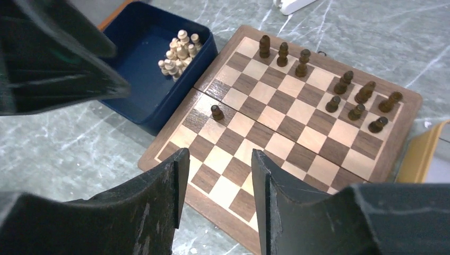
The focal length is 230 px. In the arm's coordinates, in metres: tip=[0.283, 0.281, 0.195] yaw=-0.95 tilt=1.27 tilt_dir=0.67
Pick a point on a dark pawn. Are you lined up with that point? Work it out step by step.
Dark pawn: pixel (377, 125)
Spot straight below the gripper: (244, 189)
Offset right in the picture: about 0.169 m
Offset up in the picture: about 0.072 m
Picture right, in the arm's axes = (cos(yaw), sin(yaw)) = (cos(-0.95), sin(-0.95)) = (0.582, -0.813)
Picture up, in the arm's axes = (-sin(yaw), cos(yaw)) = (0.813, 0.582)
Move = offset right * picture right + offset up * picture up = 0.169 * (0.582, -0.813) + 0.072 * (0.813, 0.582) = (0.157, -0.095) m
New position = tip + move = (0.283, 0.281) + (0.157, -0.095) = (0.440, 0.186) m
Distance to move = sqrt(0.157^2 + (-0.095)^2) = 0.184 m
Lined up (within 0.02 m)? 0.184 >= 0.02, so no
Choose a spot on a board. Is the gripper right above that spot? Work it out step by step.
Board: pixel (322, 146)
Spot straight below the gripper: (244, 189)
Offset right in the picture: about 0.104 m
Offset up in the picture: about 0.053 m
Picture right, in the arm's axes = (cos(yaw), sin(yaw)) = (cos(-0.95), sin(-0.95)) = (0.582, -0.813)
Picture up, in the arm's axes = (-sin(yaw), cos(yaw)) = (0.813, 0.582)
Move = offset right * picture right + offset up * picture up = 0.104 * (0.582, -0.813) + 0.053 * (0.813, 0.582) = (0.104, -0.054) m
New position = tip + move = (0.283, 0.281) + (0.104, -0.054) = (0.387, 0.227) m
Distance to move = sqrt(0.104^2 + (-0.054)^2) = 0.117 m
Lined up (within 0.02 m)? 0.117 >= 0.02, so no
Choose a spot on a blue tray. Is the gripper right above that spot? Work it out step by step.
Blue tray: pixel (143, 29)
Spot straight below the gripper: (244, 189)
Offset right in the picture: about -0.196 m
Offset up in the picture: about 0.312 m
Picture right, in the arm's axes = (cos(yaw), sin(yaw)) = (cos(-0.95), sin(-0.95)) = (0.582, -0.813)
Picture up, in the arm's axes = (-sin(yaw), cos(yaw)) = (0.813, 0.582)
Move = offset right * picture right + offset up * picture up = -0.196 * (0.582, -0.813) + 0.312 * (0.813, 0.582) = (0.140, 0.341) m
New position = tip + move = (0.283, 0.281) + (0.140, 0.341) = (0.423, 0.622) m
Distance to move = sqrt(0.140^2 + 0.341^2) = 0.369 m
Lined up (within 0.02 m)? 0.369 >= 0.02, so no
